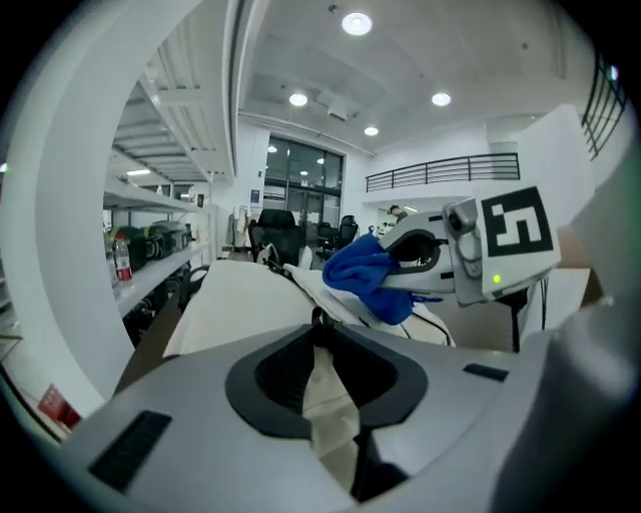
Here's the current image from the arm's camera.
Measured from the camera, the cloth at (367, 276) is 16 cm away.
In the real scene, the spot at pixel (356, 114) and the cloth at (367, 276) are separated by 697 cm, point to point.
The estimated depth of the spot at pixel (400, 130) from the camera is 488 cm.
